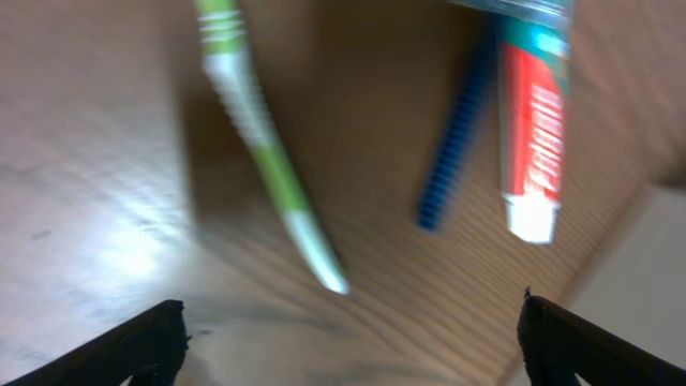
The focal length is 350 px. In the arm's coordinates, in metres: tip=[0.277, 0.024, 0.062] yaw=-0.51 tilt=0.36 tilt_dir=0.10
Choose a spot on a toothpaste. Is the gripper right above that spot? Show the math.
Toothpaste: pixel (534, 49)
Going straight down, the gripper lands at: (297, 230)
Error right in the picture: about 0.112 m
Error up in the picture: about 0.082 m
Picture right, in the arm's axes = (cos(yaw), sin(yaw)) = (cos(-0.51), sin(-0.51)) = (0.873, -0.488)
Picture up, in the arm's axes = (-sin(yaw), cos(yaw)) = (0.488, 0.873)
Move = error right * picture right + error up * picture up = 0.112 * (0.873, -0.488) + 0.082 * (0.488, 0.873) = (0.138, 0.017) m
New position = tip + move = (0.277, 0.024) + (0.138, 0.017) = (0.415, 0.041) m
Distance to move = sqrt(0.138^2 + 0.017^2) = 0.139 m
Lined up (within 0.02 m)? 0.139 >= 0.02, so no
